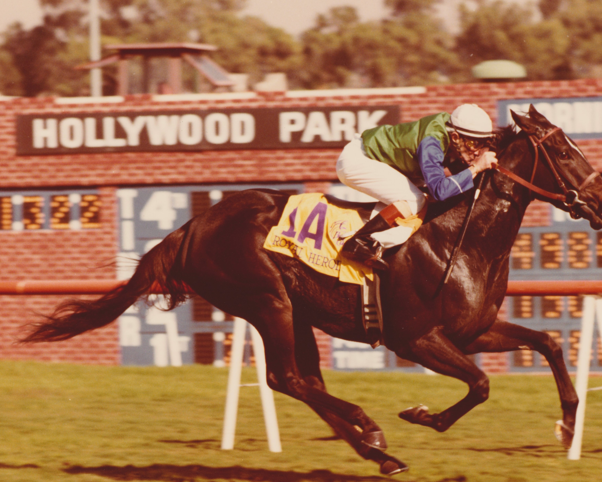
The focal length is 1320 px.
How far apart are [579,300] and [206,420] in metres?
6.91

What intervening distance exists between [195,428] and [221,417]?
690mm

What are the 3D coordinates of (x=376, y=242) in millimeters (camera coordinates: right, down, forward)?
(457, 11, 7938)

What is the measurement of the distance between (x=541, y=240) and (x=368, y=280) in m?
8.93

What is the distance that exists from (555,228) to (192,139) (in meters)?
5.17

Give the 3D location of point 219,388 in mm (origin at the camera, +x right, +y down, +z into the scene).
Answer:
(-867, 1567, 13967)

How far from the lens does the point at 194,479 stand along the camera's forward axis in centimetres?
869

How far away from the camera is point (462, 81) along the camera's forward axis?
251 ft

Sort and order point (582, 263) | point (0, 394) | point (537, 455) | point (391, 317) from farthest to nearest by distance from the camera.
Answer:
point (582, 263), point (0, 394), point (537, 455), point (391, 317)

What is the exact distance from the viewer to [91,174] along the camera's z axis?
732 inches

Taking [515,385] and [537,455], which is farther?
[515,385]

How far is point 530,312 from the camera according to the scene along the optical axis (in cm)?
1680

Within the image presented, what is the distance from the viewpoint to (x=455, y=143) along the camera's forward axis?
8065mm

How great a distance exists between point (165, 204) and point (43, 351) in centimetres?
276

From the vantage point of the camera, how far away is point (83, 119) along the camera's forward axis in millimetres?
18648

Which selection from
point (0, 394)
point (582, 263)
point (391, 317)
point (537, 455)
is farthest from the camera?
point (582, 263)

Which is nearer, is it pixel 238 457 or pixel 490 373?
pixel 238 457

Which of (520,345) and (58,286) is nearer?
(520,345)

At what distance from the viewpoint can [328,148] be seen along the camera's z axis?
1799cm

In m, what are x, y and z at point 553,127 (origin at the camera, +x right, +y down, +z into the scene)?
(1.55, -0.70, 8.08)

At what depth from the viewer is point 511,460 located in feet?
30.4

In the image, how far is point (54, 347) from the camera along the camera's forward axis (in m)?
18.5

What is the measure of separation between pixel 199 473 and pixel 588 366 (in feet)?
9.31
